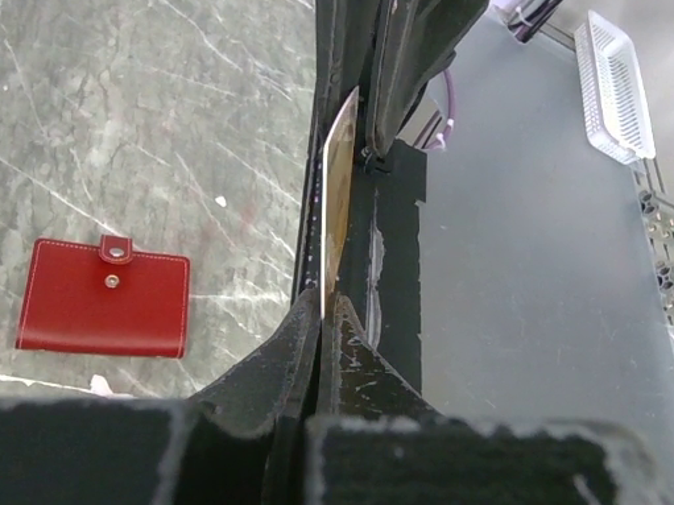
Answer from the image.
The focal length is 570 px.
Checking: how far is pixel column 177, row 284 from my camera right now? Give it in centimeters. 41.8 centimeters.
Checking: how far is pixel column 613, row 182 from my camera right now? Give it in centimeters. 79.6 centimeters.
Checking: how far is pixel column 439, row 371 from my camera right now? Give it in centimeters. 51.6 centimeters.
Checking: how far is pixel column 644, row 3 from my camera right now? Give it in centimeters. 101.0 centimeters.
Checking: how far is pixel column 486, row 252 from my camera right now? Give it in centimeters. 61.0 centimeters.
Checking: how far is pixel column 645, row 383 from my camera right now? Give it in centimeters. 65.1 centimeters.
